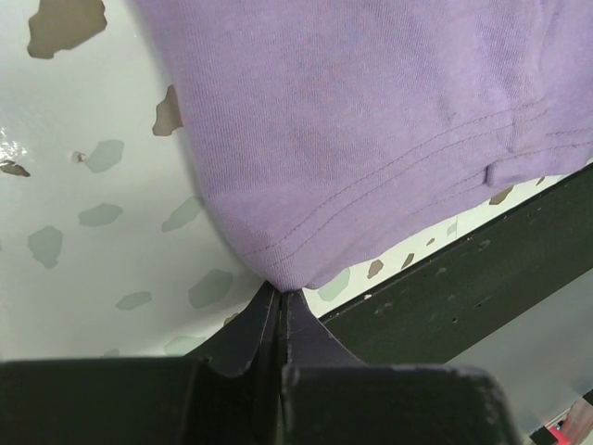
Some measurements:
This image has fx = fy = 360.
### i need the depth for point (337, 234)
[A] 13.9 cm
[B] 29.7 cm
A

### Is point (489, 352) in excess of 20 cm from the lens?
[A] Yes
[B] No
A

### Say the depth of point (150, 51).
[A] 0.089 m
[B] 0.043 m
A

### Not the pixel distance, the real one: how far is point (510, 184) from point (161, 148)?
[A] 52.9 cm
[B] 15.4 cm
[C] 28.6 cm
B

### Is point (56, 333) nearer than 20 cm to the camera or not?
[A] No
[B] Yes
B

